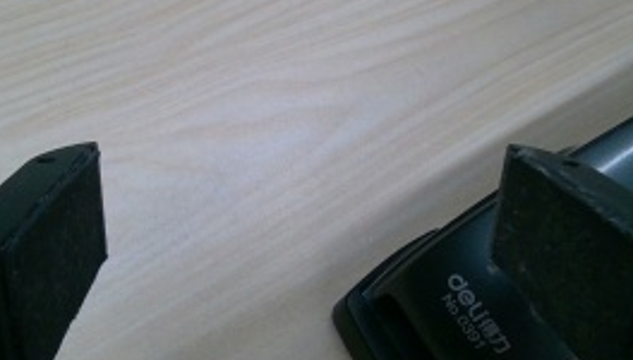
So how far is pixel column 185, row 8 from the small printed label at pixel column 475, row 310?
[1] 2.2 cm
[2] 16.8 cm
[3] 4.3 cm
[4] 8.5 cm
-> 2
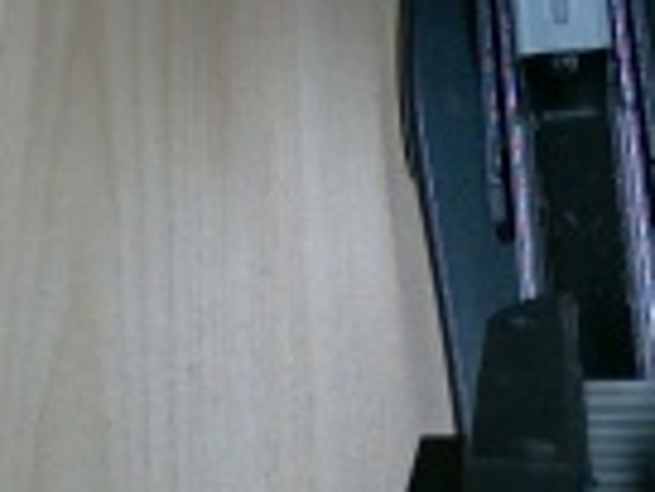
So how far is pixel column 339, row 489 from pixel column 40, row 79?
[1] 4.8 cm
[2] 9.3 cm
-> 2
